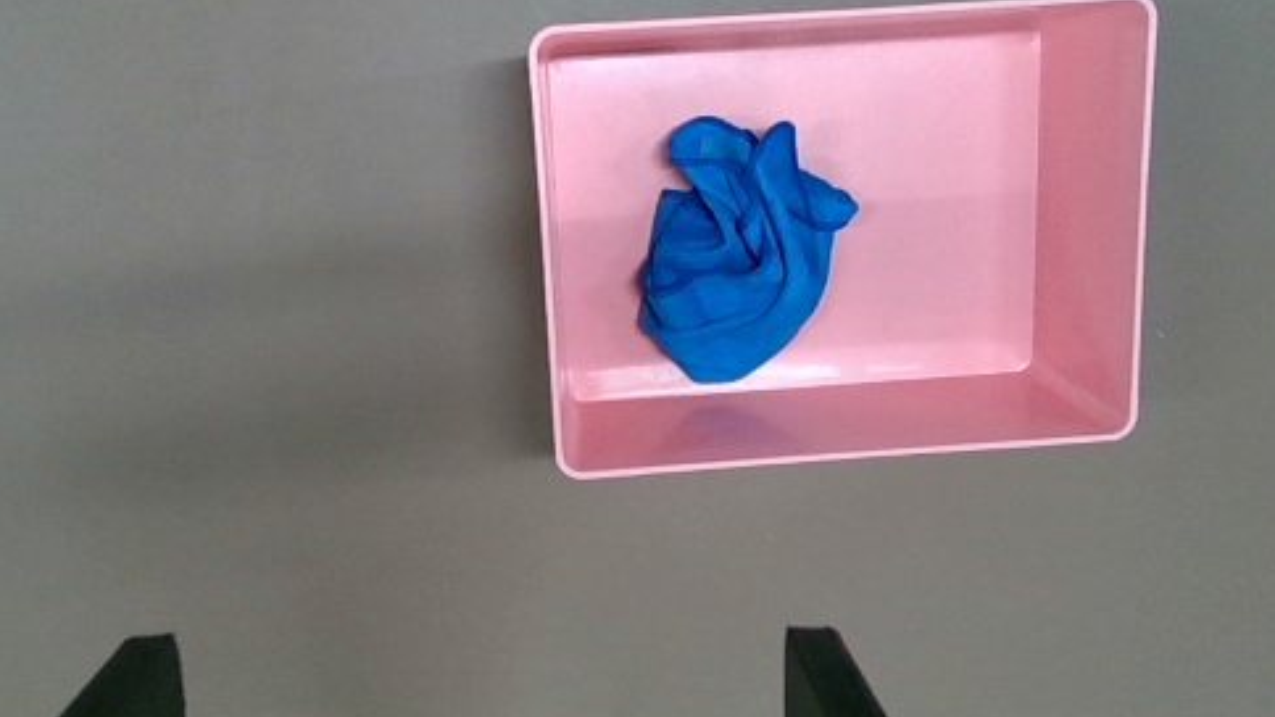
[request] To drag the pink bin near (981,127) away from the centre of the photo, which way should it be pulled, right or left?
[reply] right
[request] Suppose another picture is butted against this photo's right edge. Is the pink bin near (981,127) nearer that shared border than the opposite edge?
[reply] yes
